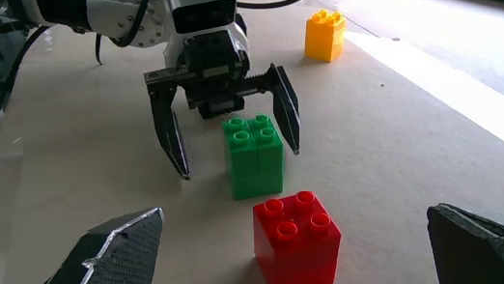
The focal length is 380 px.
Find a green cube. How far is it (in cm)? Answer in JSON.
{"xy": [254, 146], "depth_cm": 21.9}
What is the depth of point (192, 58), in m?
0.26
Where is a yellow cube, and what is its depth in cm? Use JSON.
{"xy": [324, 26], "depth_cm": 37.0}
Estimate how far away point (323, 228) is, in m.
0.16
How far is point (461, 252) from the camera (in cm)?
8.2
